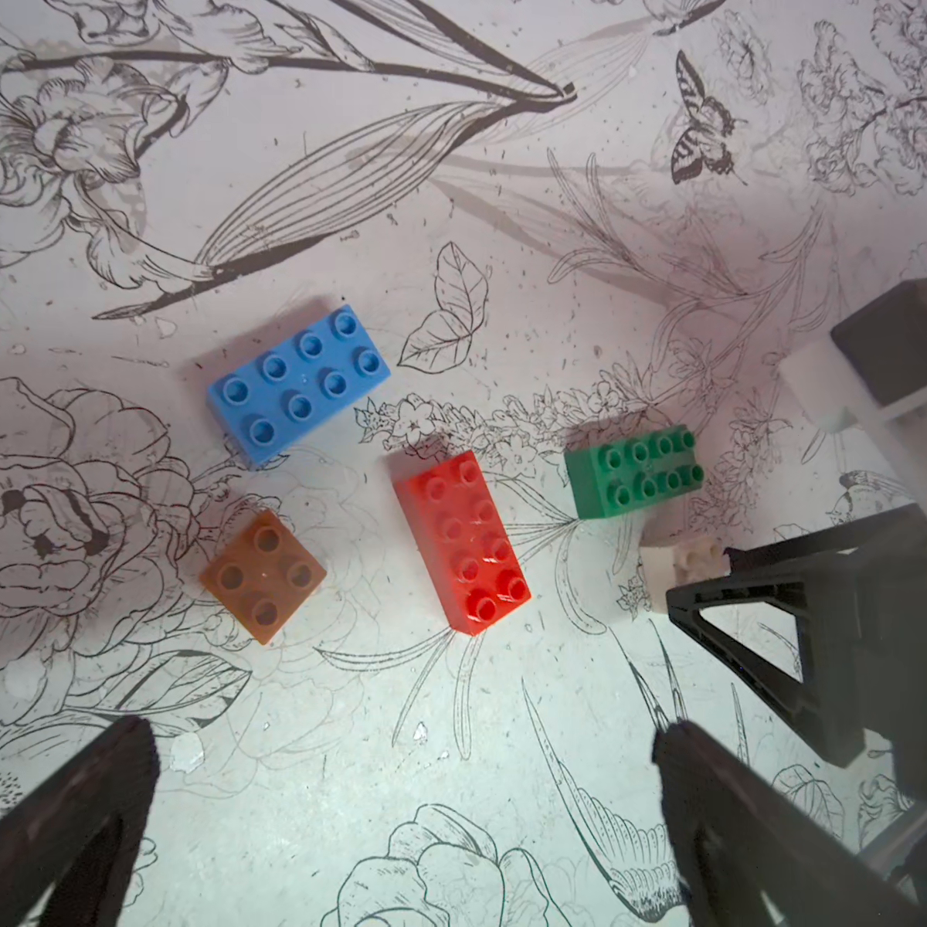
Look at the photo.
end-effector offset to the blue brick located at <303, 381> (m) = 0.040 to the left, then 0.023 up, then 0.124 forward
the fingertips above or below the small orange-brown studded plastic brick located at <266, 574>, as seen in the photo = below
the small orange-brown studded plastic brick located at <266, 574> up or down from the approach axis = down
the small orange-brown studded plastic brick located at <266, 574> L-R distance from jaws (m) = 0.050 to the left
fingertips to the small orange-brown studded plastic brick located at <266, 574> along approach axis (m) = 0.082
